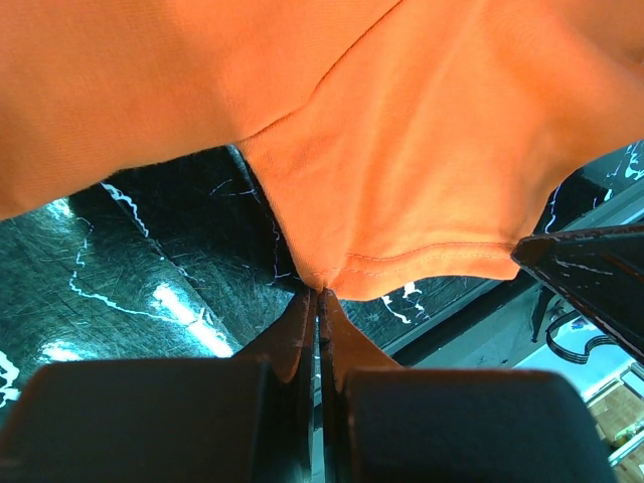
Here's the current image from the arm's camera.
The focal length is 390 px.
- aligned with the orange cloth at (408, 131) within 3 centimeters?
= no
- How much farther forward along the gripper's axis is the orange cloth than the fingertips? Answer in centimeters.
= 2.8
